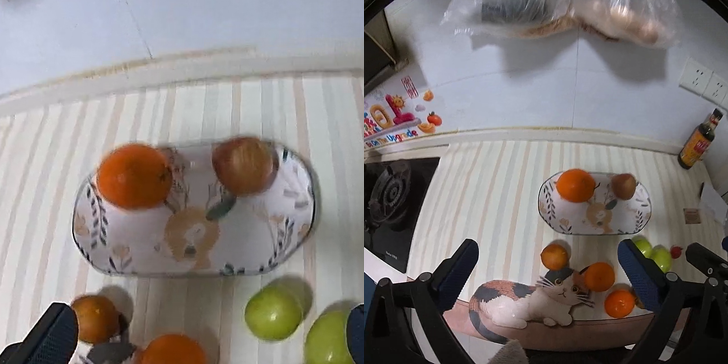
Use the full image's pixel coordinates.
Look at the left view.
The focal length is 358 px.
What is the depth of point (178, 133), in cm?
45.6
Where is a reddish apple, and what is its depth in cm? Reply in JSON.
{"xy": [243, 165], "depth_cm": 34.2}
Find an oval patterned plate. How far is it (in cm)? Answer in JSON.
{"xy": [294, 220], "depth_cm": 36.1}
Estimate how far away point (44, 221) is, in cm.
44.4
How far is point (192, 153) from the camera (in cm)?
41.8
